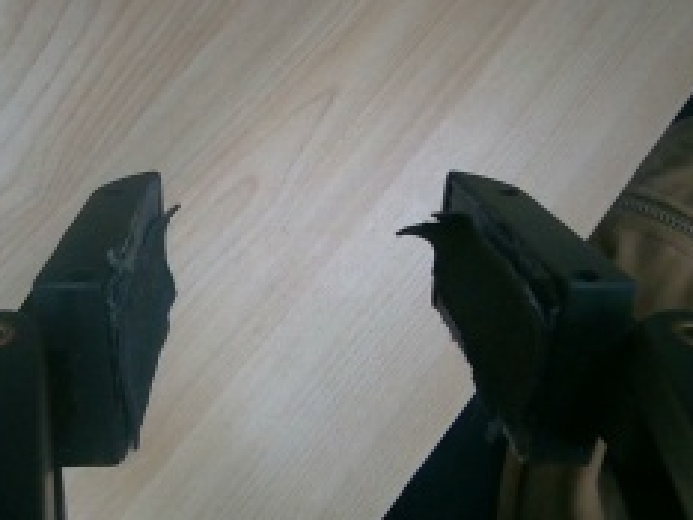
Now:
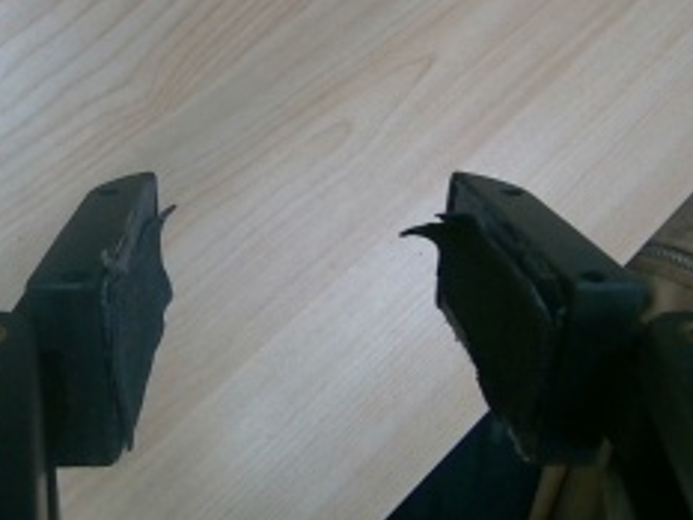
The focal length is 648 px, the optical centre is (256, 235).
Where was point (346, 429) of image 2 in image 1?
[295, 482]
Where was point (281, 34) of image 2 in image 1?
[167, 97]
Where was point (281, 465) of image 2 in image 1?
out of view
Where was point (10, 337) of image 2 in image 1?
on the gripper
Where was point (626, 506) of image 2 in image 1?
on the gripper
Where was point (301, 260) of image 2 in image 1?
[224, 326]
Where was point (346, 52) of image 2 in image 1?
[240, 102]
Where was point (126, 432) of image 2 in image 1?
on the gripper
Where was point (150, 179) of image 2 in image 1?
on the gripper
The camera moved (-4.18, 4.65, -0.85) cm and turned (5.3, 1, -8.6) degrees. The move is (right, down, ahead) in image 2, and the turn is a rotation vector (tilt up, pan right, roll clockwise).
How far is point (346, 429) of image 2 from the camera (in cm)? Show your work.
Match in image 1: (295, 482)
Lens distortion: small
With the camera's turn undone = (295, 482) rotated by (-5.3, -1, 8.6) degrees = (242, 555)
Disparity in y = 555 - 429 = 126 px
Pixels from centre = 555 - 235 = 320 px
Depth = (focal length * move down - pixels from centre * move ahead) / disparity = (648 * 4.65 - 320 * (-0.85)) / 126 = (3013.2 - (-272)) / 126 = 3285.2 / 126 = 26.1 cm
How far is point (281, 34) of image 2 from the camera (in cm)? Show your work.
Match in image 1: (167, 97)
Lens distortion: small
With the camera's turn undone = (167, 97) rotated by (-5.3, -1, 8.6) degrees = (174, 146)
Disparity in y = 146 - 34 = 112 px
Pixels from centre = 146 - 235 = -89 px
Depth = (focal length * move down - pixels from centre * move ahead) / disparity = (648 * 4.65 - (-89) * (-0.85)) / 112 = (3013.2 - 75.65) / 112 = 2937.55 / 112 = 26.2 cm
